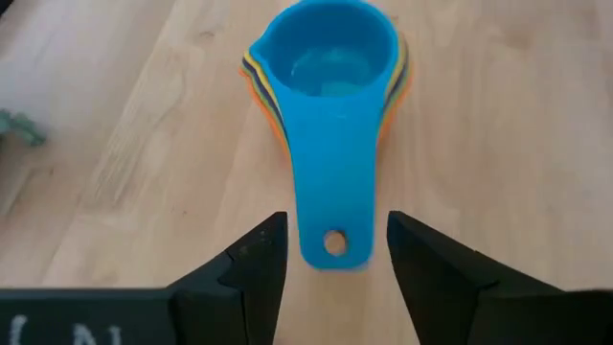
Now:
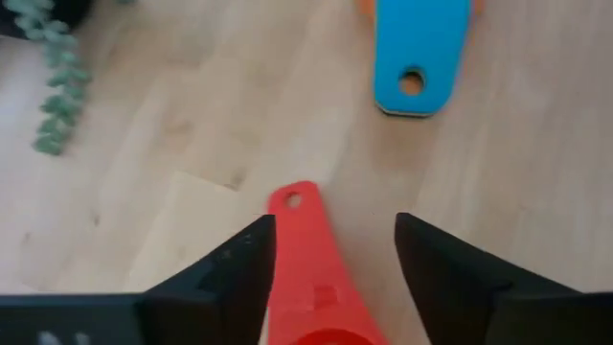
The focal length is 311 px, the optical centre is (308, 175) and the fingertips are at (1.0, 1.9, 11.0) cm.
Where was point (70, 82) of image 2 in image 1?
out of view
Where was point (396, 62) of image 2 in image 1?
[318, 225]
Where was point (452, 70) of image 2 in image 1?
[370, 228]
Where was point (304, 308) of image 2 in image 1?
out of view
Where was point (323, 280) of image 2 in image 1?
out of view
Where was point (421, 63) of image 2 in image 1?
[342, 225]
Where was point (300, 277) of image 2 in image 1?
out of view
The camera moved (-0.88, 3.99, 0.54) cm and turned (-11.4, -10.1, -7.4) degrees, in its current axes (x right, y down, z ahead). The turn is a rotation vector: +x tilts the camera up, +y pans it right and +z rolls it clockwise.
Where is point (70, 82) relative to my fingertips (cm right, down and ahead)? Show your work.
Same point in image 1: out of view, so can't triangulate
Depth by eye ≈ 21.2 cm
Right of the camera ≈ -16.5 cm
Down from the camera ≈ -6.4 cm
Offset = (right, down, depth) − fingertips = (-16.5, -6.4, 21.2) − (1.0, 1.9, 11.0) = (-17.5, -8.3, 10.2) cm
Between the fingers? no
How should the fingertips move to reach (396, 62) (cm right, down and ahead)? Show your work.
Same point in image 1: (318, 225)
Lens distortion: small
With the camera's turn undone = (318, 225) rotated by (11.4, 10.1, 7.4) degrees = (371, 168)
Parallax in y = 168 − 62 = 106 px
Pixels from centre = 168 − 175 = -7 px
Depth = (focal length × move down − pixels from centre × move ahead) / parallax = (311 × 3.99 − (-7) × 0.54) / 106 = (1240.89 − (-3.78)) / 106 = 1244.67 / 106 = 11.7 cm
Right of the camera = (x − centre x) × depth / focal length = (396 − 308) × 11.7 / 311 = 3.3 cm
Down from the camera = (y − centre y) × depth / focal length = (62 − 175) × 11.7 / 311 = -4.3 cm
Offset = (right, down, depth) − fingertips = (3.3, -4.3, 11.7) − (1.0, 1.9, 11.0) = (2.3, -6.2, 0.7) cm
Between the fingers? no
